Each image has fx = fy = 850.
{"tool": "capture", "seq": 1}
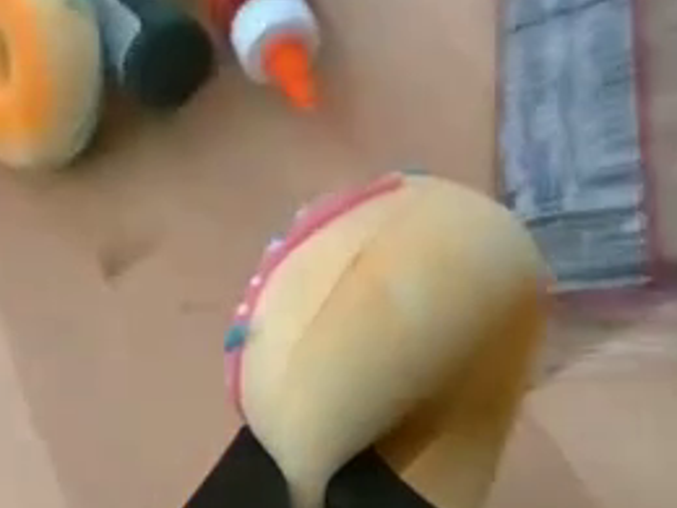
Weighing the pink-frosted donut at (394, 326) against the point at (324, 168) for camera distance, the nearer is the pink-frosted donut at (394, 326).
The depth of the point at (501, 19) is 10.6 inches.
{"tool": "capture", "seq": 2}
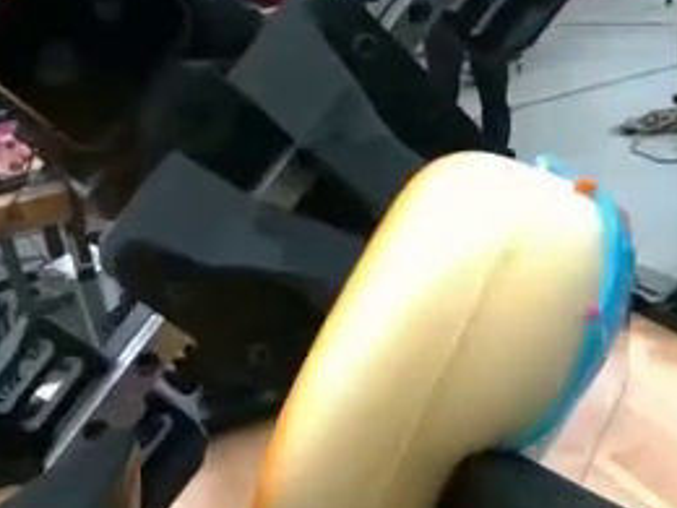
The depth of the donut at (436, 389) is 3.9 inches.
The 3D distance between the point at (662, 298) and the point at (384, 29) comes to 24.8 inches.
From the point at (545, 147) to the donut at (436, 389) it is 188.9 inches.
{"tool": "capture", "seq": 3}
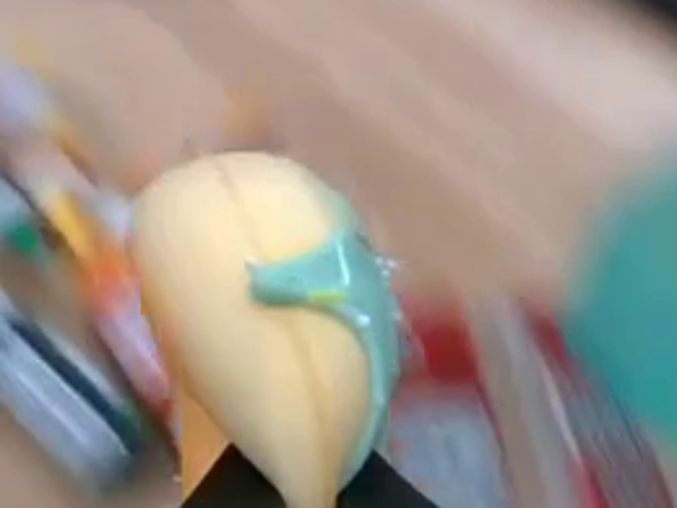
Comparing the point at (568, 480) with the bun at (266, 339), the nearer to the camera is the bun at (266, 339).
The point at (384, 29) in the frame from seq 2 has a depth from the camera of 7.3 inches.
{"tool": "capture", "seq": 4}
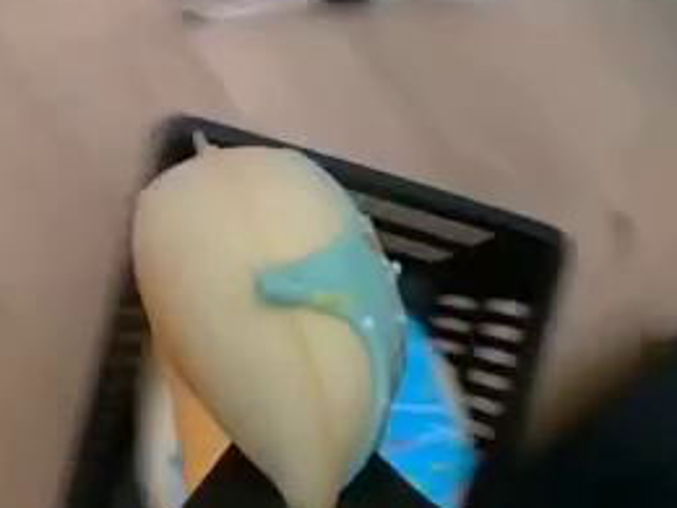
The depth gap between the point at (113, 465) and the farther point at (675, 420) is 1.9 inches.
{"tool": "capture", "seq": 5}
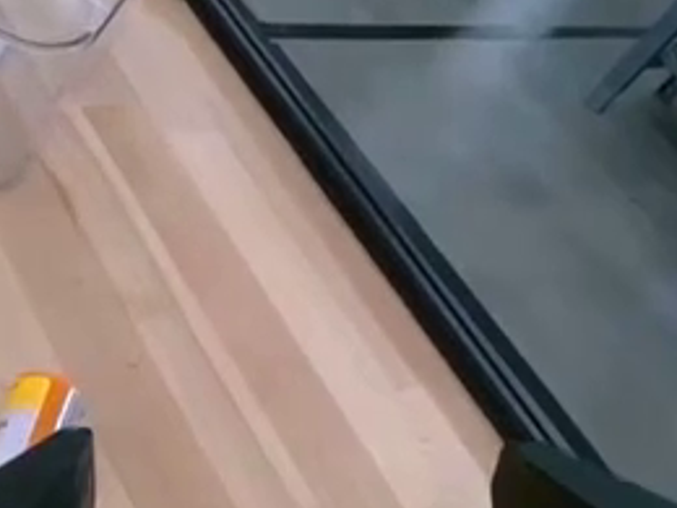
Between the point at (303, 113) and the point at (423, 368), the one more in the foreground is the point at (423, 368).
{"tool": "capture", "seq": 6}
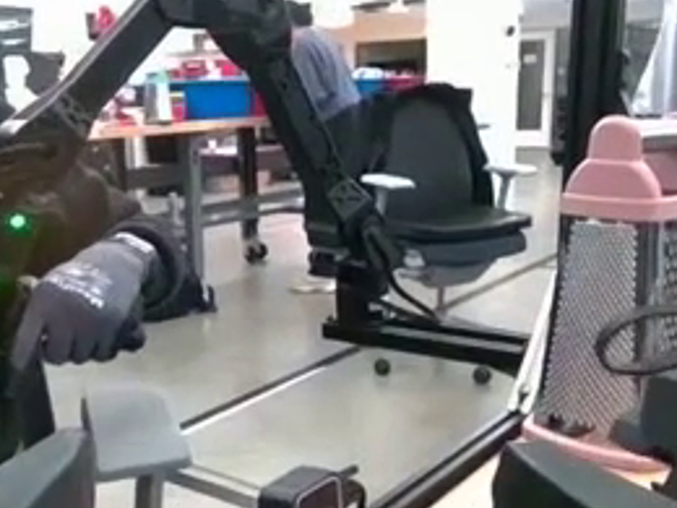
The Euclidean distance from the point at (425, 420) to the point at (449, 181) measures 42.9 inches.
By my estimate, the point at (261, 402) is 126.5 inches from the camera.
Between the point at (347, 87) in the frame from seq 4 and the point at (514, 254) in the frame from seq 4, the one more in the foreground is the point at (514, 254) in the frame from seq 4.
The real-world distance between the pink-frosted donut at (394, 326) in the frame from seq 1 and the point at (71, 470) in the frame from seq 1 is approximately 8.2 inches.
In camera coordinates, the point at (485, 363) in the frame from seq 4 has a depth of 9.6 inches.
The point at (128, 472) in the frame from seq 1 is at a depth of 10.4 inches.
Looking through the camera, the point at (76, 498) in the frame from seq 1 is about 10.5 inches away.
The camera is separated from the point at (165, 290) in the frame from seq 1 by 11.3 inches.
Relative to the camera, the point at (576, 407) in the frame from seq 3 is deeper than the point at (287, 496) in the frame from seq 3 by 10.3 inches.
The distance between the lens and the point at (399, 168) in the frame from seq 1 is 10.7 inches.
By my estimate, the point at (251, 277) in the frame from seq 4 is 3.8 inches from the camera.
